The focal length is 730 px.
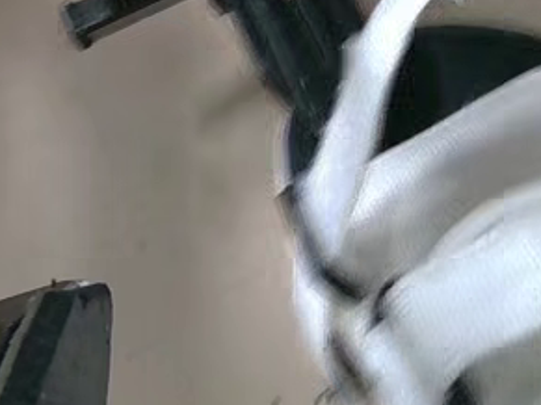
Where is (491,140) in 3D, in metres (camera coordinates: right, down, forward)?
(0.050, -0.014, 0.165)

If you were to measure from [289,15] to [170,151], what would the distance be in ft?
0.258

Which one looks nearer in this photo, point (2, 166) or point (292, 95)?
point (292, 95)

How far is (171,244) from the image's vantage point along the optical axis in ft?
0.757

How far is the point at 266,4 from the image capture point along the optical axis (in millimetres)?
187

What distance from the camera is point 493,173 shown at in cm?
16.4

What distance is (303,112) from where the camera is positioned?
0.591ft

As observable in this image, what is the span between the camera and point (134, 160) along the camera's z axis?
0.821 feet

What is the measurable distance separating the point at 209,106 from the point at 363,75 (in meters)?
0.101

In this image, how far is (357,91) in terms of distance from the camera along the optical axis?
159 mm

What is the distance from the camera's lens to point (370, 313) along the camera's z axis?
0.143 meters

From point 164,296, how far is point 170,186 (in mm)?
39

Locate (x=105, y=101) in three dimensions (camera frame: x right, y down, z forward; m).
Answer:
(-0.060, -0.037, 0.266)

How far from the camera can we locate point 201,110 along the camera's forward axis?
25.2 centimetres

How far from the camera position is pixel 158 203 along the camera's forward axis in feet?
0.785

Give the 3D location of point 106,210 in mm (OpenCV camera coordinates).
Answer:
(-55, 3, 244)

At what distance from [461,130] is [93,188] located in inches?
5.24

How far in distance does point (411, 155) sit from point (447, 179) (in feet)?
0.034
